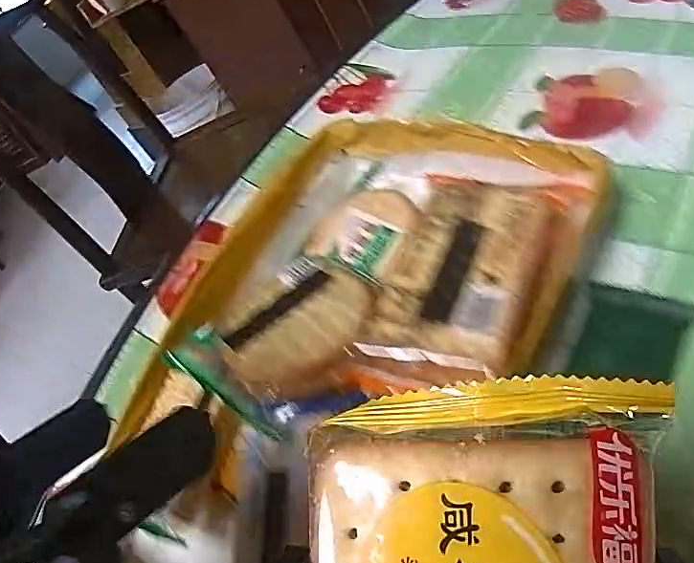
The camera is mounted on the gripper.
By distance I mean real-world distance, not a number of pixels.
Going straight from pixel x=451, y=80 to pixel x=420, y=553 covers 15.5 in.
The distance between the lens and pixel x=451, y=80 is 16.8 in.
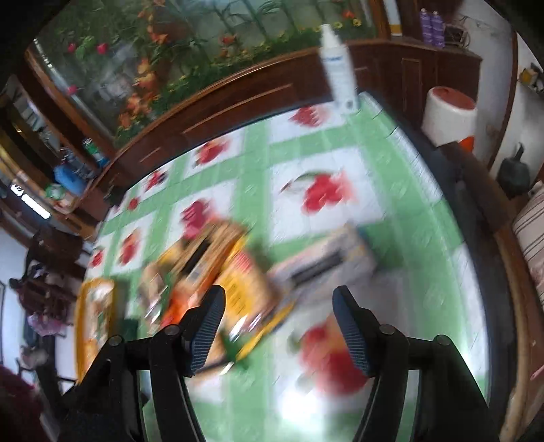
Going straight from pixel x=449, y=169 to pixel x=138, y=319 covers 19.7 in.
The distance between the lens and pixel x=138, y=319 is 10.3 in.
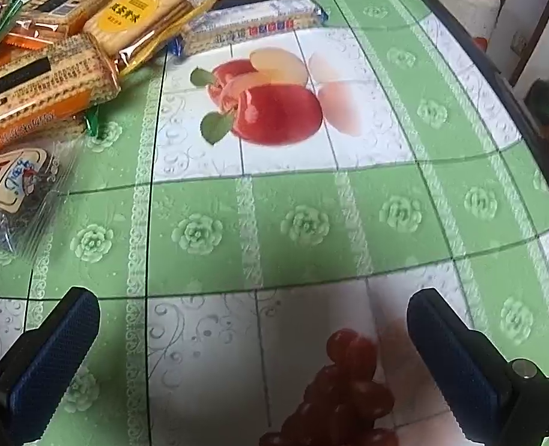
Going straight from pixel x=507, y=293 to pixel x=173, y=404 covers 6.1 in.
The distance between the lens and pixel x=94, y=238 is 6.1 in.
